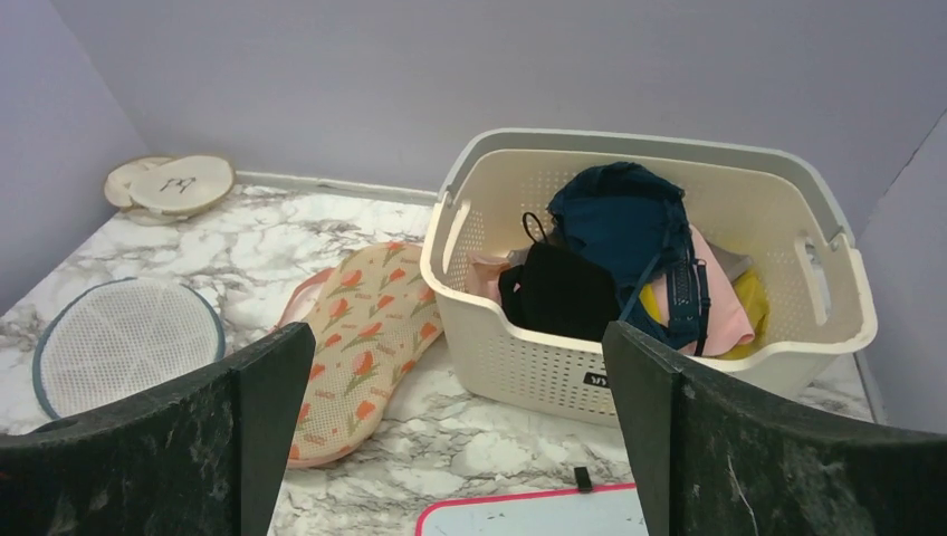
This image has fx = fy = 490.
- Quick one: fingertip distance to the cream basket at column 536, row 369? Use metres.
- 0.32m
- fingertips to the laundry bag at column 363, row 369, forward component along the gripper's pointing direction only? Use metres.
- 0.17m
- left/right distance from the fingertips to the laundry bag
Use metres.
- Left: 0.11m
